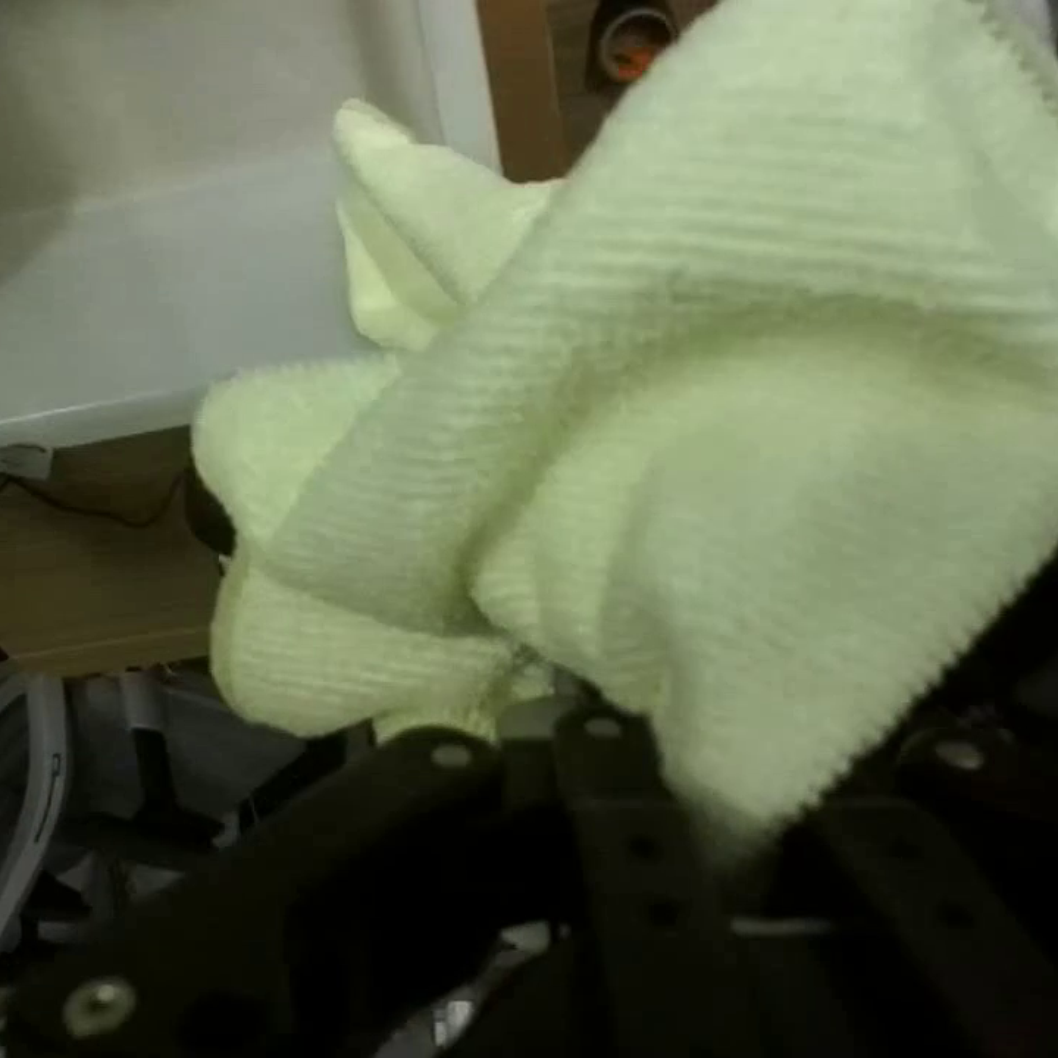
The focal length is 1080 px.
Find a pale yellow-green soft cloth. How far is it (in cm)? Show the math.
Location: (701, 460)
Edges: (661, 63), (661, 739)
Size in pixels = 739 - 63 = 676 px
Real size ≈ 7.1 cm
Distance = focal length * real size / size in pixels = 1080 * 7.1 / 676 = 11.3 cm
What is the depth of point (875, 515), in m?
0.11
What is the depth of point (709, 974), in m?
0.08
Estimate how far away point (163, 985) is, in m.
0.09
